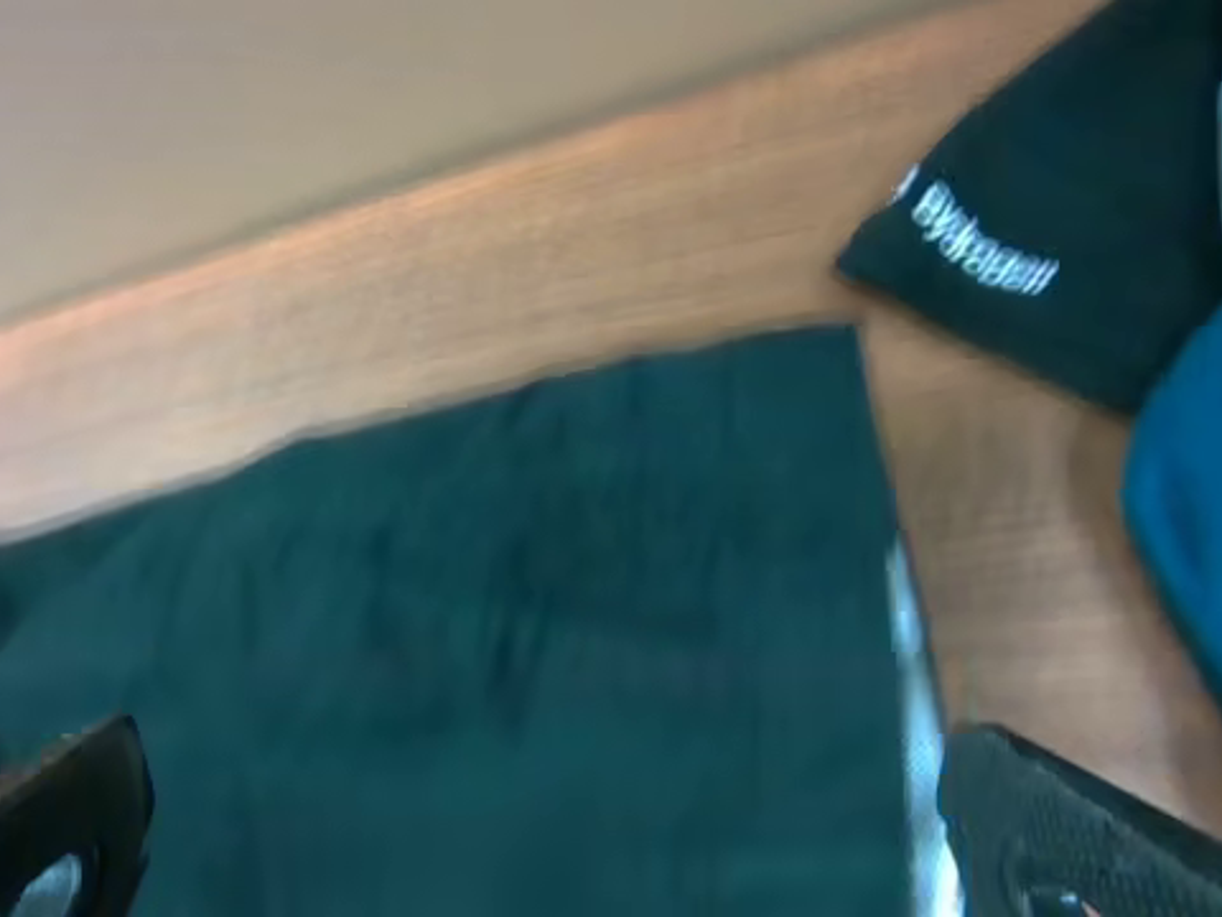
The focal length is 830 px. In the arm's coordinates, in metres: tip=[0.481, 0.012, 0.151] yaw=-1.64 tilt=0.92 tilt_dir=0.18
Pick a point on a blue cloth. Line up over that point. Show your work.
Blue cloth: pixel (1200, 482)
Going straight down, the gripper lands at: (739, 819)
Offset right in the image ~ 0.126 m
Offset up in the image ~ 0.076 m
Image right, in the arm's axes = (cos(yaw), sin(yaw)) = (cos(-1.64), sin(-1.64)) = (-0.069, -0.998)
Image up, in the arm's axes = (-sin(yaw), cos(yaw)) = (0.998, -0.069)
Move = offset right * image right + offset up * image up = 0.126 * (-0.069, -0.998) + 0.076 * (0.998, -0.069) = (0.067, -0.131) m
New position = tip + move = (0.481, 0.012) + (0.067, -0.131) = (0.548, -0.119) m
Distance to move = sqrt(0.067**2 + (-0.131)**2) = 0.147 m
Lined up to begin with (within 0.02 m)? 0.147 >= 0.02, so no
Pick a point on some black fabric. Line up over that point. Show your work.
Black fabric: pixel (487, 645)
Going straight down, the gripper lands at: (739, 819)
Offset right in the image ~ -0.079 m
Offset up in the image ~ 0.054 m
Image right, in the arm's axes = (cos(yaw), sin(yaw)) = (cos(-1.64), sin(-1.64)) = (-0.069, -0.998)
Image up, in the arm's axes = (-sin(yaw), cos(yaw)) = (0.998, -0.069)
Move = offset right * image right + offset up * image up = -0.079 * (-0.069, -0.998) + 0.054 * (0.998, -0.069) = (0.059, 0.075) m
New position = tip + move = (0.481, 0.012) + (0.059, 0.075) = (0.540, 0.087) m
Distance to move = sqrt(0.059**2 + 0.075**2) = 0.095 m
Lined up to begin with (within 0.02 m)? 0.095 >= 0.02, so no
